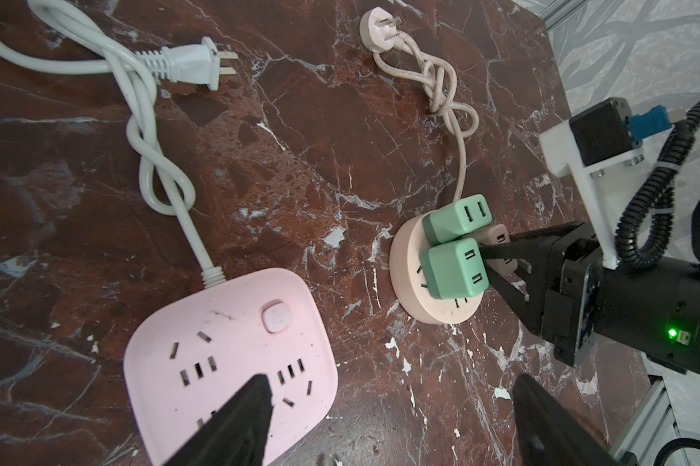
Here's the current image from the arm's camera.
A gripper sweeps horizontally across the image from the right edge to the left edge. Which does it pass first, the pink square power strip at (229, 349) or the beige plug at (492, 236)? the beige plug
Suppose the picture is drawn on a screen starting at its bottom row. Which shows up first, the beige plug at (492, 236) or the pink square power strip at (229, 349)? the pink square power strip
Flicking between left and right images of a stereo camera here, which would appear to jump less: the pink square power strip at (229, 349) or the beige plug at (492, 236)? the beige plug
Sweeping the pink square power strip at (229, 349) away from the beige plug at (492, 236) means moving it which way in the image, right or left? left
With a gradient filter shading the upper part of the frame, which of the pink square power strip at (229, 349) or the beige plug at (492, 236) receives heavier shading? the beige plug
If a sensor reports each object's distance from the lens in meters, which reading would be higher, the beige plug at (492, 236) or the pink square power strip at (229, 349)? the beige plug
